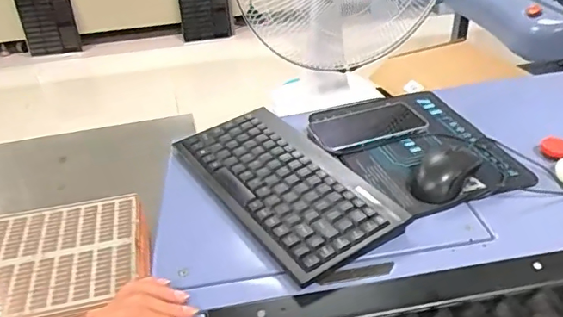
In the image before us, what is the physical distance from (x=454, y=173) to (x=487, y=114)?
22.8 cm

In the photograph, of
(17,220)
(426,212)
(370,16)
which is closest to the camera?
(426,212)

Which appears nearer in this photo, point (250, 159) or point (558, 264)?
point (558, 264)

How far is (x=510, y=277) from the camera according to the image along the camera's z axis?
50.1 cm

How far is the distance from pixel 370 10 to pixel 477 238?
695mm

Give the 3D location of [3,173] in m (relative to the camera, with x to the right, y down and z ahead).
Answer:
(-0.651, 0.035, 1.187)

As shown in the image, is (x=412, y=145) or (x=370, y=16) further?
(x=370, y=16)

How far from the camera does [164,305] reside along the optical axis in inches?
18.10

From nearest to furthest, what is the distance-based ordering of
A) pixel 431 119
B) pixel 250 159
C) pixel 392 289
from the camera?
pixel 392 289 → pixel 250 159 → pixel 431 119

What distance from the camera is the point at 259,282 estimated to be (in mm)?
498

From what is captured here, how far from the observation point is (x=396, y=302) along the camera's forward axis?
0.479 m

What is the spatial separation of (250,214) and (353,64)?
714 millimetres

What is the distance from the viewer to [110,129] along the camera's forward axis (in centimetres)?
129.4

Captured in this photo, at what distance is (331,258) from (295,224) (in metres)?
0.058

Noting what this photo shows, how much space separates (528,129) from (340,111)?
0.919ft

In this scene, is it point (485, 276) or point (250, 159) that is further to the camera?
point (250, 159)

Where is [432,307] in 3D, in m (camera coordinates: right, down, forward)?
(0.141, 0.140, 0.475)

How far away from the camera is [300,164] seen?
2.013 ft

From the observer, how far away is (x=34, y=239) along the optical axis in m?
0.864

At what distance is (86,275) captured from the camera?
80.2 cm

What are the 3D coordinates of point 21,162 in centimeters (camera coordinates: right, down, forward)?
(-61.1, 0.9, 119.4)

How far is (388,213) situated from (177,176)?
0.844 feet

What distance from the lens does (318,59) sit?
120.3 cm
